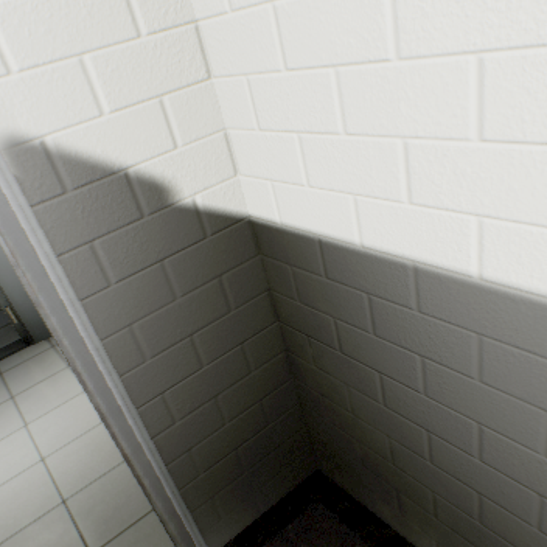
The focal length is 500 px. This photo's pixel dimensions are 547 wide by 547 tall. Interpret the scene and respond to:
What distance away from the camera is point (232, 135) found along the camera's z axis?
6.06 feet

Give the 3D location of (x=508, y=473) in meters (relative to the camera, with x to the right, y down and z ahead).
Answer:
(0.71, 0.61, 1.44)

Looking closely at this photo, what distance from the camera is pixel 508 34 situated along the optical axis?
957mm

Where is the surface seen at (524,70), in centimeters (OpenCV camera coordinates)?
(46, -36, 96)

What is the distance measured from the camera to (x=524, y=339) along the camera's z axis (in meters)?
1.20

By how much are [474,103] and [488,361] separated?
2.15 ft

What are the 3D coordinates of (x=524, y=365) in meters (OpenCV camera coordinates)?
(0.63, 0.24, 1.23)

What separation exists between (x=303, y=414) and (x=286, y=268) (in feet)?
2.98

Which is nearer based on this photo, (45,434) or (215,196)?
(215,196)

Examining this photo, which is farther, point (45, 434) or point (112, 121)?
point (45, 434)

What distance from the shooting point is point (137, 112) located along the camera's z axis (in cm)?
166

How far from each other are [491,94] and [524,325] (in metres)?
0.53

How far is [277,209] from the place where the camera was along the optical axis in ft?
5.98

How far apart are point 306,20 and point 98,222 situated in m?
0.86

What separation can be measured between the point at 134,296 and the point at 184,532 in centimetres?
85

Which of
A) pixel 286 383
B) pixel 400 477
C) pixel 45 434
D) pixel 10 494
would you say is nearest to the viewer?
pixel 400 477

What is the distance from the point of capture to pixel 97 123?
1.59 metres

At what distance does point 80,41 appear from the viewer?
1518 mm

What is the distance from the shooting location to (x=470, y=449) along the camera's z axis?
5.05 feet

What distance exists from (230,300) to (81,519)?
174 centimetres

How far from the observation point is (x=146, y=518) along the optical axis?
2623 mm

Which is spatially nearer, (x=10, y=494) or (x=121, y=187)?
(x=121, y=187)

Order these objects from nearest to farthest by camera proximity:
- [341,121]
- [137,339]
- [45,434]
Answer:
[341,121], [137,339], [45,434]
